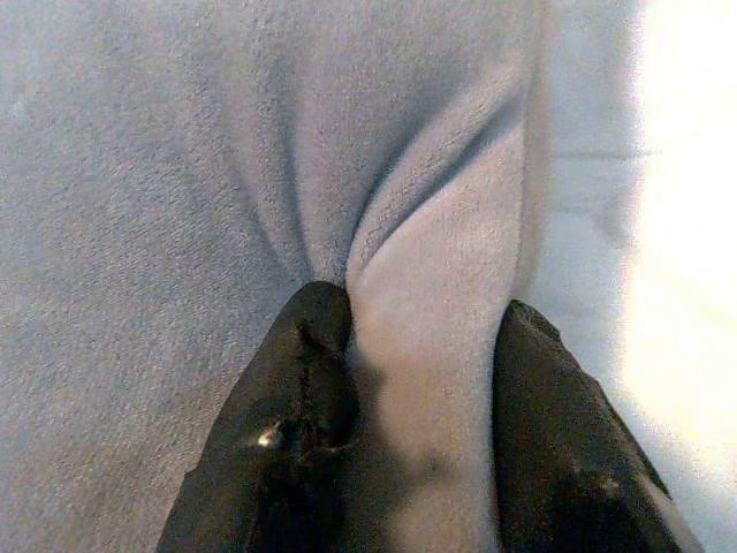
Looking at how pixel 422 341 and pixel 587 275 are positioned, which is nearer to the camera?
pixel 422 341

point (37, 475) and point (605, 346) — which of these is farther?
point (605, 346)

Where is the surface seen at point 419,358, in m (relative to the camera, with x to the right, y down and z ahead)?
(0.008, 0.014, 0.078)

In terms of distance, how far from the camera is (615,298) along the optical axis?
132mm

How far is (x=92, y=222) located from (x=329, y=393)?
0.215 ft

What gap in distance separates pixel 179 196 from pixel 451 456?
0.072 meters

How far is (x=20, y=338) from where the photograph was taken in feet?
0.306

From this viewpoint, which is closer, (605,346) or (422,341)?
(422,341)

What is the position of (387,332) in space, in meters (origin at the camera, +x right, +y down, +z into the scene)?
(0.003, 0.011, 0.083)

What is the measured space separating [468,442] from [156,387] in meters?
0.061

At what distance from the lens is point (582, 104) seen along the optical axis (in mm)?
164

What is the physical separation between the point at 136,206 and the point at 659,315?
0.439 ft

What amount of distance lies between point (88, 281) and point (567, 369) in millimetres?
93

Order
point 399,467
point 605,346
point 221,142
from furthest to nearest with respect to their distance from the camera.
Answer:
point 605,346, point 221,142, point 399,467

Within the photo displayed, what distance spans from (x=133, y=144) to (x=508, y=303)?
82 mm

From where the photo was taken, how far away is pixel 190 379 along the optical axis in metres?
0.093

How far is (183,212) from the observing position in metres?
0.096

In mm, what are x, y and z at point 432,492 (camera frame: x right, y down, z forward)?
(9, 32, 69)

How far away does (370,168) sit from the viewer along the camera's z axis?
0.094 m

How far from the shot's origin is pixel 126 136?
96 mm

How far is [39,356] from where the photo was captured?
3.66 inches

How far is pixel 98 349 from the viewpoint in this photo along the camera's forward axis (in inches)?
3.70

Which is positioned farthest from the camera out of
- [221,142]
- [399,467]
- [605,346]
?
[605,346]
